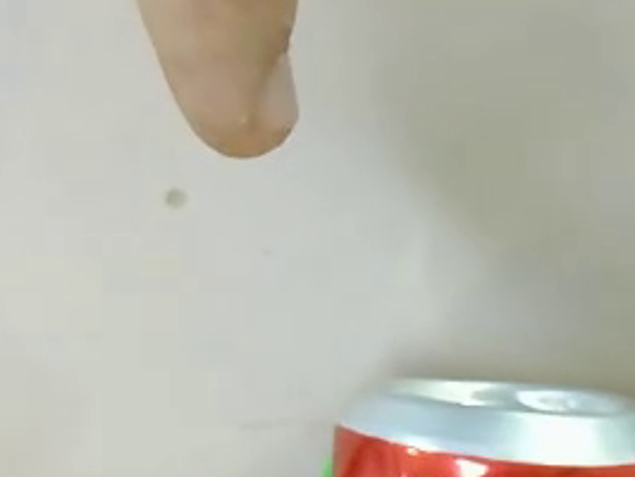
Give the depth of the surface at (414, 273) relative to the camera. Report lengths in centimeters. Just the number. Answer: 16.0
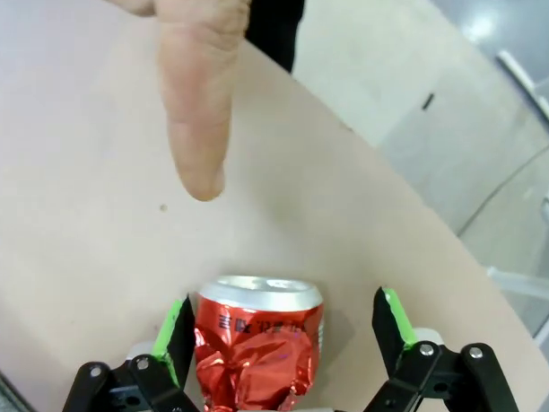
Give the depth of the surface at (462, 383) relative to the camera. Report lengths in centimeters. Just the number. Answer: 8.2
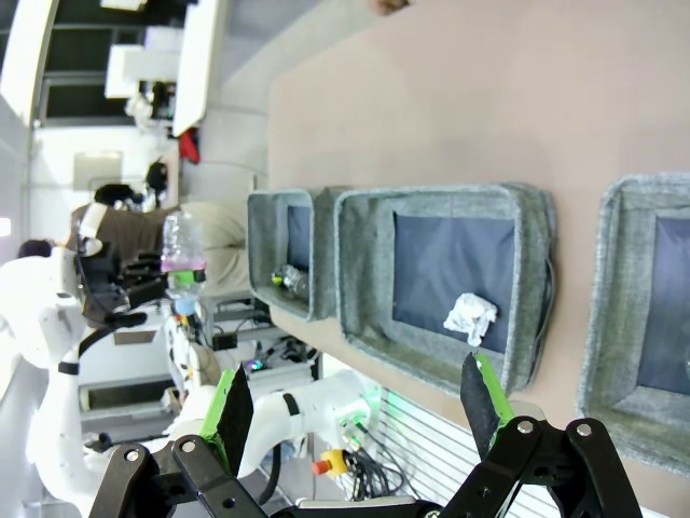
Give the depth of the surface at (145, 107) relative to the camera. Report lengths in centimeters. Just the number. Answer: 361.9
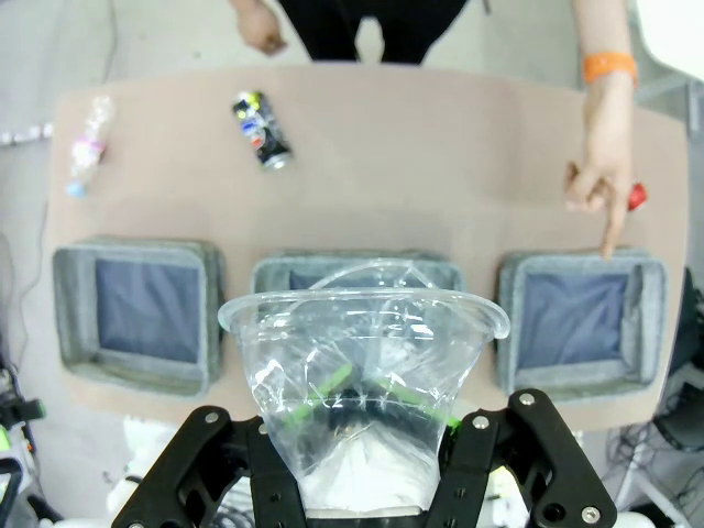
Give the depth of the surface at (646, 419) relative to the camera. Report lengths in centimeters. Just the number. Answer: 62.1
